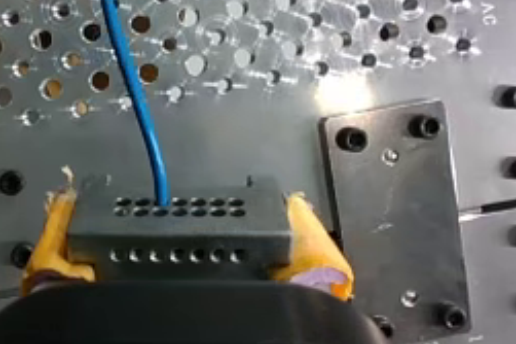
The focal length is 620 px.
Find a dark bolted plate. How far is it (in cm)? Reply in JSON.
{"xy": [393, 209], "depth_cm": 25.8}
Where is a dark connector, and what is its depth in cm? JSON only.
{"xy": [177, 229], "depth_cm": 11.1}
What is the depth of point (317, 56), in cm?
25.5
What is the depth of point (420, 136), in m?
0.254
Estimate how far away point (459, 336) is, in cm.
26.9
